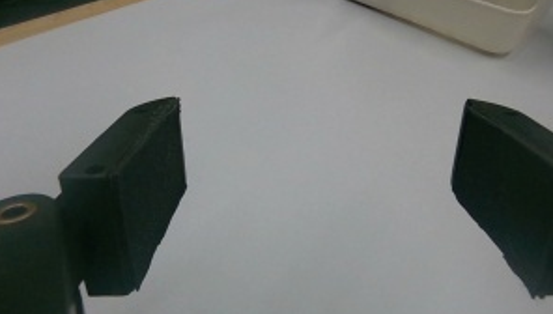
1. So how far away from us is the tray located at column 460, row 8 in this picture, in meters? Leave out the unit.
0.387
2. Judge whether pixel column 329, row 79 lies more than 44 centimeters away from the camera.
no
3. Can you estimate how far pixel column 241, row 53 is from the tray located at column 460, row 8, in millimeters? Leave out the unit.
220
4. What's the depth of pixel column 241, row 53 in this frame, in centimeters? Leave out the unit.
38.0
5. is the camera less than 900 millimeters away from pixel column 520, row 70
yes
